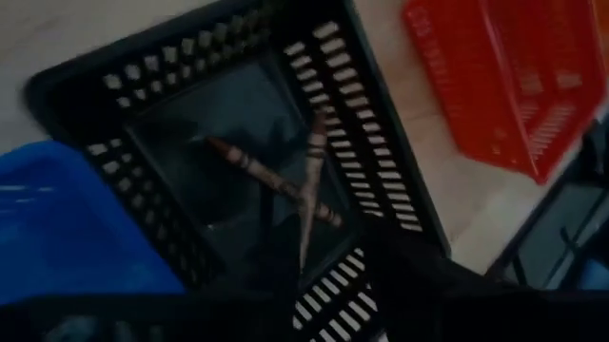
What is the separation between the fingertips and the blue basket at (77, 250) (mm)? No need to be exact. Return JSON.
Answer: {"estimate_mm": 113}
